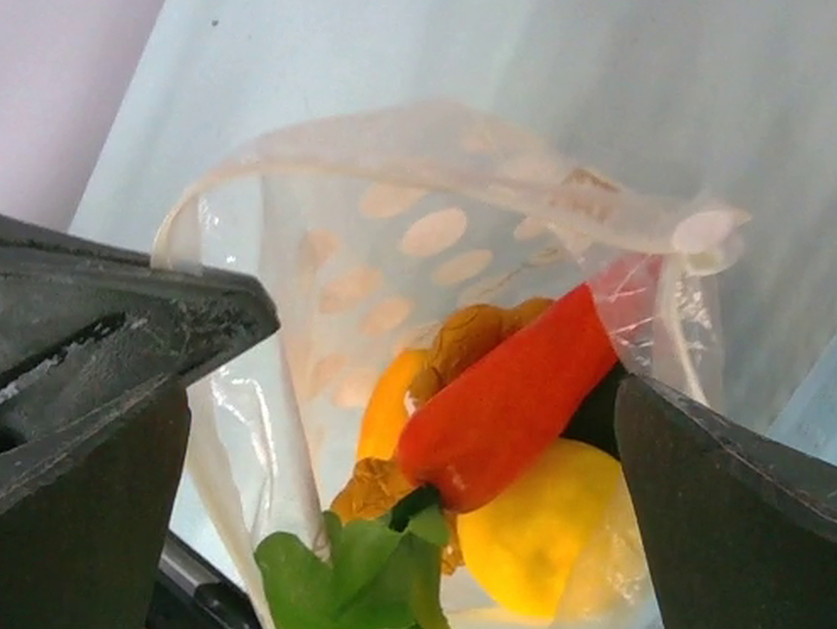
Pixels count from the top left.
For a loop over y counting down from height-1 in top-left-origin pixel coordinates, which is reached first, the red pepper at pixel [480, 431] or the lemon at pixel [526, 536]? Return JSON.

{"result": "the lemon"}

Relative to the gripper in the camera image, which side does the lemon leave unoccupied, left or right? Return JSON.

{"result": "left"}

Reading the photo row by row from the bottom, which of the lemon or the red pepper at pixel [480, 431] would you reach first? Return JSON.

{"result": "the lemon"}

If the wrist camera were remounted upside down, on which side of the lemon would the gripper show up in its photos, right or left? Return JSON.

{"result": "right"}

